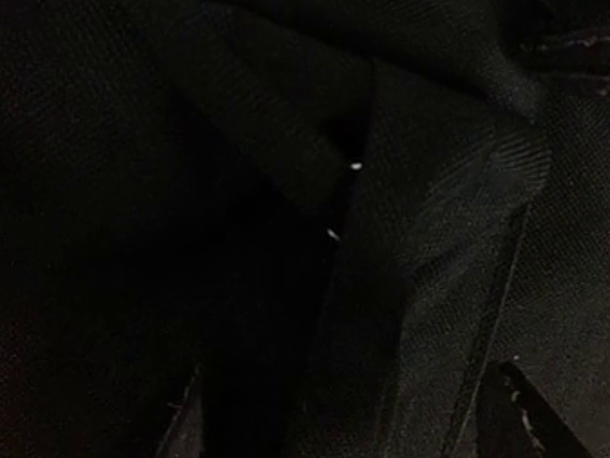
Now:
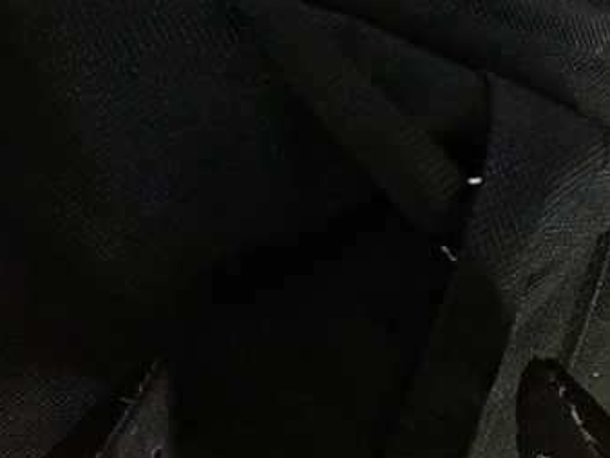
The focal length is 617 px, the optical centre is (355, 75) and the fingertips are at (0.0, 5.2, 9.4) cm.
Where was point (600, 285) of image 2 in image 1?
[514, 268]
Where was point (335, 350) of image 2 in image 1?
[235, 324]
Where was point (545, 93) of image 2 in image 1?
[437, 77]
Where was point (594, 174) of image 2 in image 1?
[485, 157]
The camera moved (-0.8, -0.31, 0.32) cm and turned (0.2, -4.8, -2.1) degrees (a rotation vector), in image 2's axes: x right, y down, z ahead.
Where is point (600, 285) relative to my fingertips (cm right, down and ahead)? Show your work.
Same point in image 1: (514, 268)
Lens distortion: too large to triangulate
Depth by eye ≈ 12.2 cm
Right of the camera ≈ 5.3 cm
Down from the camera ≈ 4.6 cm
From the fingertips = (right, down, depth) - fingertips = (5.3, 4.6, 12.2) - (0.0, 5.2, 9.4) = (5.3, -0.6, 2.8) cm
Would the fingertips close on that exact spot? no
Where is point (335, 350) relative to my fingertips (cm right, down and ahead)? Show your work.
Same point in image 1: (235, 324)
Lens distortion: too large to triangulate
Depth by eye ≈ 9.6 cm
Right of the camera ≈ -0.3 cm
Down from the camera ≈ 4.6 cm
From the fingertips = (right, down, depth) - fingertips = (-0.3, 4.6, 9.6) - (0.0, 5.2, 9.4) = (-0.3, -0.6, 0.2) cm
Would the fingertips close on that exact spot? yes
